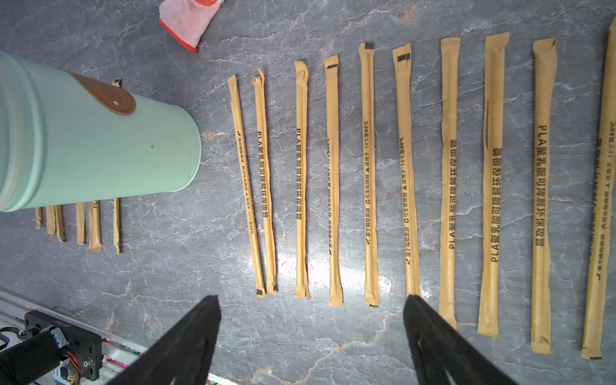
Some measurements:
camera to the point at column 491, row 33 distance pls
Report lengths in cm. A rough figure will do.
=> Roughly 18 cm.
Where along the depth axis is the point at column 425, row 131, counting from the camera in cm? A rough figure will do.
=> Roughly 19 cm.
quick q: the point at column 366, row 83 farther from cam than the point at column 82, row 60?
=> No.
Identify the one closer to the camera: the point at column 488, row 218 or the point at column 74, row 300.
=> The point at column 488, row 218.
